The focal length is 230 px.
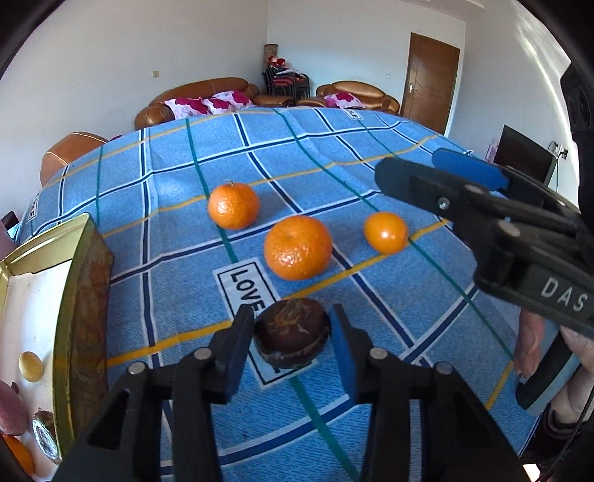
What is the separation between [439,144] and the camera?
13.12 inches

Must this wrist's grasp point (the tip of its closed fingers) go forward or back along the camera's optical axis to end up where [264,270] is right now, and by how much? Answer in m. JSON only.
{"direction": "forward", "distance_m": 0.040}

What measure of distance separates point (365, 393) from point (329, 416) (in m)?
0.058

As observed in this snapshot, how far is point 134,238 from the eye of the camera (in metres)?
0.193

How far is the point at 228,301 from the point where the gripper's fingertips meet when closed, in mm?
46

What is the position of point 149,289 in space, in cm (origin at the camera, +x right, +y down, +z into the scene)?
(-11.1, 2.9, 15.3)

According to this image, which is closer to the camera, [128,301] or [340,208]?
[128,301]

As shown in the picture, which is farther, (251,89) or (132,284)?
(251,89)

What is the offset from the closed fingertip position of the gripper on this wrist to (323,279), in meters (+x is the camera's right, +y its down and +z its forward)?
(0.025, -0.016, 0.035)

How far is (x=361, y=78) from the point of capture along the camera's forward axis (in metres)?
2.883

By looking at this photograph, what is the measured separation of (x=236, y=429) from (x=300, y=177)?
264mm

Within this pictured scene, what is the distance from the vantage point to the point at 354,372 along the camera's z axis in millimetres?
69

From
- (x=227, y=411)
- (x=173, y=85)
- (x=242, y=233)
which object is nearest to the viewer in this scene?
(x=227, y=411)

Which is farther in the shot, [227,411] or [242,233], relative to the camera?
[242,233]

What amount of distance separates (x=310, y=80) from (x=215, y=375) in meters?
4.465

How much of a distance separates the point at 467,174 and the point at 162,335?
235 mm

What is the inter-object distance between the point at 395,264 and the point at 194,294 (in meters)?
0.161

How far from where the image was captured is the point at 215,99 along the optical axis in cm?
205.2

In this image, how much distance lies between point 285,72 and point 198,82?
1.566m

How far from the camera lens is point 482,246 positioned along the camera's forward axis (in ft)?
0.155

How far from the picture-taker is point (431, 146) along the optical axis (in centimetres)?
33.6

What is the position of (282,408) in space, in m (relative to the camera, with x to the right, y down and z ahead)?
(-0.004, 0.084, 0.102)

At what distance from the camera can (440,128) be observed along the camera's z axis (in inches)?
116.18

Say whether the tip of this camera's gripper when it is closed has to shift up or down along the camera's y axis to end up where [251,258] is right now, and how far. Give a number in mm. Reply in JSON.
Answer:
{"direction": "up", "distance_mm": 31}

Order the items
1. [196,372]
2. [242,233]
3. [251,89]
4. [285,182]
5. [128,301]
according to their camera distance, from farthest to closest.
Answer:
[251,89] → [285,182] → [242,233] → [128,301] → [196,372]

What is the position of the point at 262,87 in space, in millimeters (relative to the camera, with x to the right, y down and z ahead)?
(-494, -2954, 3220)

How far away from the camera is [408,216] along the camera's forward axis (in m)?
0.224
